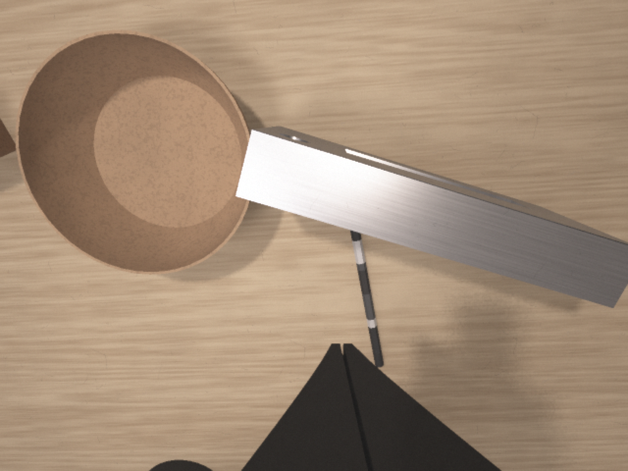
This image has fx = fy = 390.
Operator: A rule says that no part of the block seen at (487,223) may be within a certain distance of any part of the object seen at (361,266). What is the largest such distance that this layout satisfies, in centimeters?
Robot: 1.3 cm
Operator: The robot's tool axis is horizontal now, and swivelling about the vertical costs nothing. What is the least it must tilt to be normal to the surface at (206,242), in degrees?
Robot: 18°
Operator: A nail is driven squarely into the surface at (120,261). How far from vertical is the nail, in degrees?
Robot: 82°
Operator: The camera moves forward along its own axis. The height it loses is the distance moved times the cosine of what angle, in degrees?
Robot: 17°
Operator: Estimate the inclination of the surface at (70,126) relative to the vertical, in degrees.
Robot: 24°
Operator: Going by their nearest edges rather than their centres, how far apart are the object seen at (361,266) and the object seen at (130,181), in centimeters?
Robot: 7.9 cm
